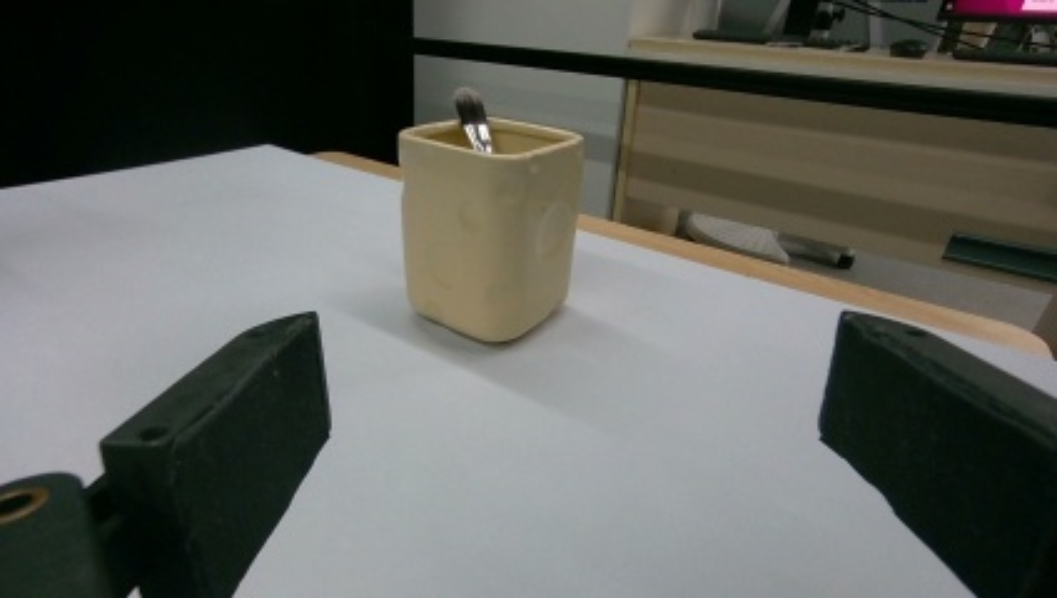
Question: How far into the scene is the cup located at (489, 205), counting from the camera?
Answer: From the viewpoint of this photo, the cup located at (489, 205) is 26.0 cm away.

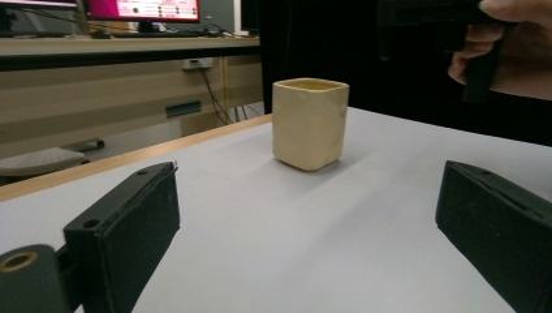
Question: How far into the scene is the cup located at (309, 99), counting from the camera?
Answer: From the viewpoint of this photo, the cup located at (309, 99) is 33.3 cm away.

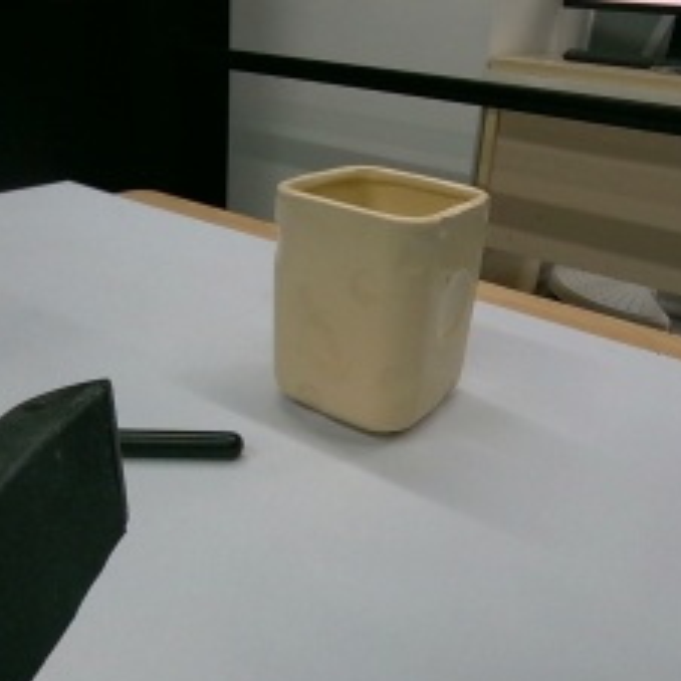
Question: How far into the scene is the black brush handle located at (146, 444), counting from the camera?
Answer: From the viewpoint of this photo, the black brush handle located at (146, 444) is 28.4 cm away.

